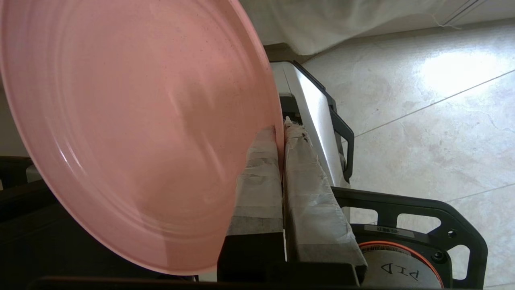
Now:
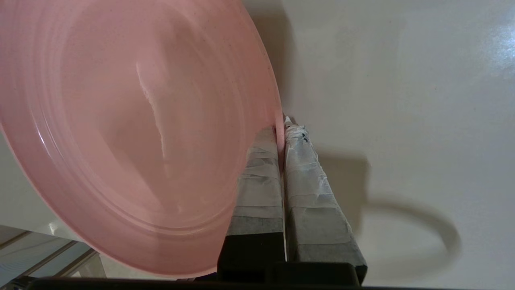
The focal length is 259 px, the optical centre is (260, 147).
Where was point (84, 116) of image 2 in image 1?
out of view
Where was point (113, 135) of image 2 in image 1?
out of view
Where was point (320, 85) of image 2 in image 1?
out of view
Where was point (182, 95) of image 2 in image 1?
out of view
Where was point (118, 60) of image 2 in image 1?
out of view
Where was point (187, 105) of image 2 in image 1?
out of view
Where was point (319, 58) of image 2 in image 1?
out of view
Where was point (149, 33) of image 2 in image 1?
out of view
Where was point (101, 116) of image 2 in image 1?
out of view
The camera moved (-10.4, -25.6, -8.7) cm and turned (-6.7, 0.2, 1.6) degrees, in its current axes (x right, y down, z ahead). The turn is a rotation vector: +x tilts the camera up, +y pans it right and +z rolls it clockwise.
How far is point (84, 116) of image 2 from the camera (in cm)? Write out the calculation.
Same point in image 1: out of view, so can't triangulate
Depth ≈ 20.9 cm
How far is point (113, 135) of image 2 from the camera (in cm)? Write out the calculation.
Same point in image 1: out of view, so can't triangulate
Depth ≈ 21.7 cm
